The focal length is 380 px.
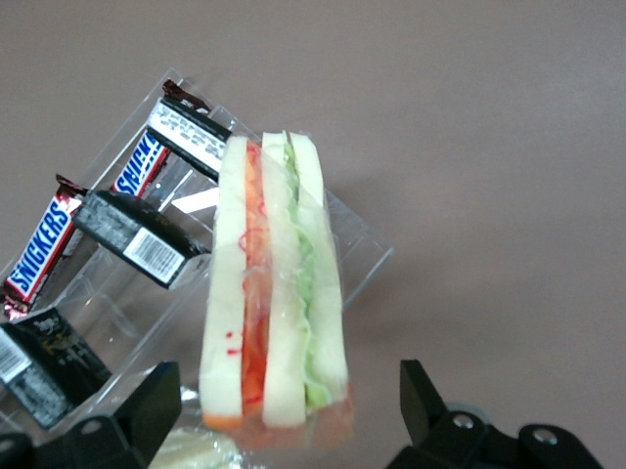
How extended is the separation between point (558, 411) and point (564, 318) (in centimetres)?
9.0

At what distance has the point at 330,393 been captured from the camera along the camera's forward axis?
124mm

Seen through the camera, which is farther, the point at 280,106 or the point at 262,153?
the point at 280,106

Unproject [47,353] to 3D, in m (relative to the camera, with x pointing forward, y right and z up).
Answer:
(0.243, -0.176, -0.077)

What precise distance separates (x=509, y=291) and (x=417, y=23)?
0.890ft

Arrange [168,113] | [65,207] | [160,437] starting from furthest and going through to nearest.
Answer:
1. [65,207]
2. [168,113]
3. [160,437]

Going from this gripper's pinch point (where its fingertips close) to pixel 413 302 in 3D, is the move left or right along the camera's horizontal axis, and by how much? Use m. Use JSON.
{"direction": "right", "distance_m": 0.101}

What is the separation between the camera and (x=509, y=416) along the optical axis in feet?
1.176

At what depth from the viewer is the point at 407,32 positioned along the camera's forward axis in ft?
1.177

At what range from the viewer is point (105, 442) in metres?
0.092

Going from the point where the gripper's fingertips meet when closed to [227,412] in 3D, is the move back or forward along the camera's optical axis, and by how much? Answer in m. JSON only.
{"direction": "back", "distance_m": 0.036}

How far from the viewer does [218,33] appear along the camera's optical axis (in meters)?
0.365

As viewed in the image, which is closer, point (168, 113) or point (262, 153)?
point (262, 153)

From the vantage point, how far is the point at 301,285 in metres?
0.148

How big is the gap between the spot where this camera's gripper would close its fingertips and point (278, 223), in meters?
0.061

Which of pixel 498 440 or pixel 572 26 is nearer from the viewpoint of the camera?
pixel 498 440

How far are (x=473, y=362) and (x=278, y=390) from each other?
29.8 centimetres

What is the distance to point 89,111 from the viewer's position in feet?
1.213

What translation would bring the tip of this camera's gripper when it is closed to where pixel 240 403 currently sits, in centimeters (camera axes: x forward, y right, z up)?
(-3.6, -1.5, 0.0)

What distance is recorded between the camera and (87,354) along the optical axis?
270 mm

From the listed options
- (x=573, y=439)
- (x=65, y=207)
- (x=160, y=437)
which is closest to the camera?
(x=573, y=439)

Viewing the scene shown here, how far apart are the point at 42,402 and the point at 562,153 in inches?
18.06

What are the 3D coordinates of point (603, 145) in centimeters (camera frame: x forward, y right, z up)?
(35.3, 27.1, 8.5)

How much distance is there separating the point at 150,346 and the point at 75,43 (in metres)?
0.309

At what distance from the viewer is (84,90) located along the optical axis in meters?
0.370

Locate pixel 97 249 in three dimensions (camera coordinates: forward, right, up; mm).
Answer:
(363, -213, -14)

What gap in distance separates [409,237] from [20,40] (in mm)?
430
